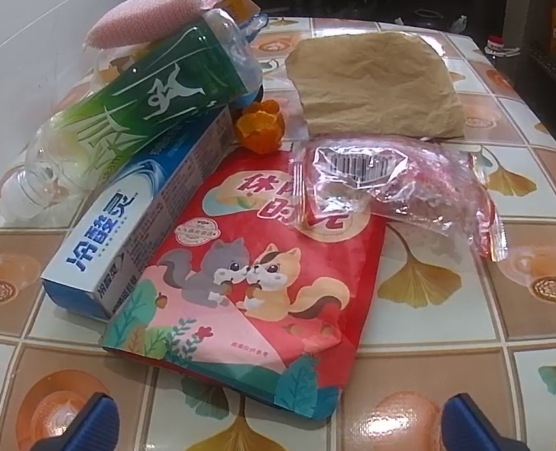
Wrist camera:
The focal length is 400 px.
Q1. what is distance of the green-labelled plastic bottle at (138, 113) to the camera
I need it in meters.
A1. 0.264 m.

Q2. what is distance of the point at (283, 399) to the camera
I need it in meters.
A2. 0.166 m.

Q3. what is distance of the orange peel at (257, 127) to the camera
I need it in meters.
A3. 0.315 m.

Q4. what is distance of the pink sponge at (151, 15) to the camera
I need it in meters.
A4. 0.270 m.

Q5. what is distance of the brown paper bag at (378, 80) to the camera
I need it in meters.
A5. 0.326 m.

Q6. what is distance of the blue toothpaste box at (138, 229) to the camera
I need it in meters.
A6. 0.240 m.

